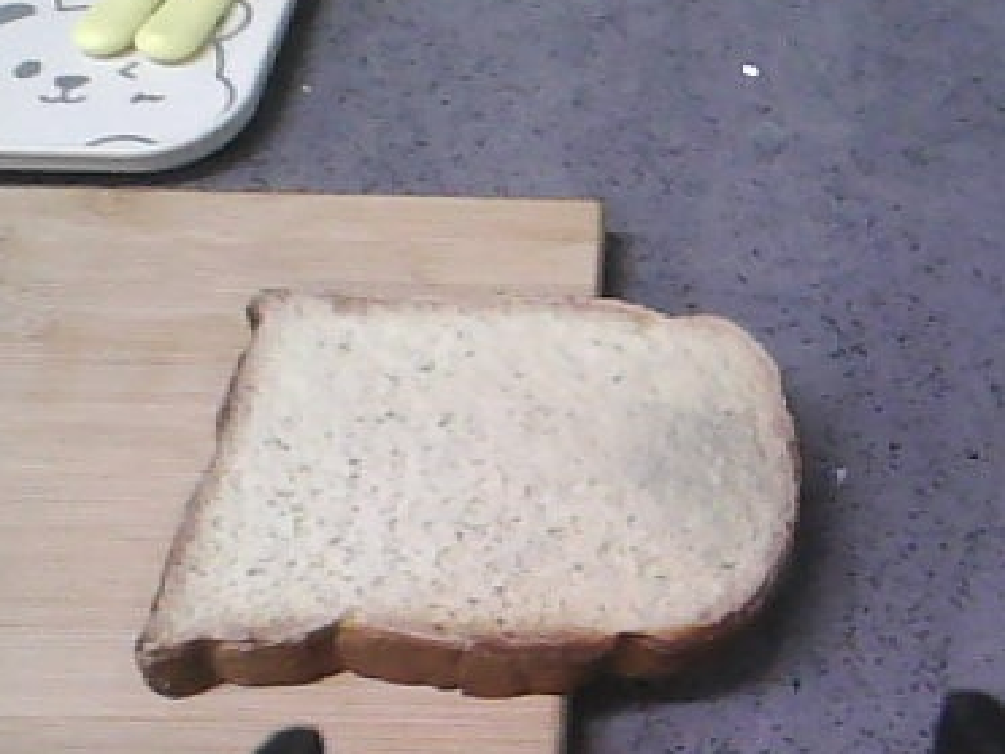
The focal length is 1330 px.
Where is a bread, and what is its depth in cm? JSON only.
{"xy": [514, 493], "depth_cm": 30.2}
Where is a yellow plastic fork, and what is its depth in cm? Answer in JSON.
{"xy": [106, 31], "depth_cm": 46.4}
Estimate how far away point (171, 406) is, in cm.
34.4
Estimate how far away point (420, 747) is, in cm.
27.9
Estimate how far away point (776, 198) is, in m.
0.418
